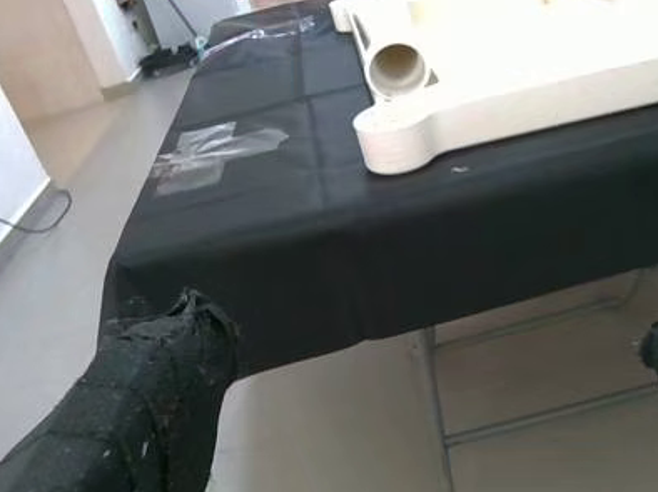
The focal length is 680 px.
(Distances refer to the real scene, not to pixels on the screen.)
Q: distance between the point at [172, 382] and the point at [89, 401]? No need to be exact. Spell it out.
One centimetre
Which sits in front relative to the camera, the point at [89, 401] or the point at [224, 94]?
The point at [89, 401]
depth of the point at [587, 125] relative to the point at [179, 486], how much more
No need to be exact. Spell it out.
Forty-one centimetres
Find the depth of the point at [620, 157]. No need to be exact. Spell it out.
Forty-six centimetres
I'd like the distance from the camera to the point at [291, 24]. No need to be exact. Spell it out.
One hundred seven centimetres
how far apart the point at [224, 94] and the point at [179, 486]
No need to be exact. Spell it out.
Seventy-seven centimetres
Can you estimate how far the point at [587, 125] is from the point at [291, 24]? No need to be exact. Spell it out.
Sixty-eight centimetres
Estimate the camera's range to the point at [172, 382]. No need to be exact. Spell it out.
Eight centimetres
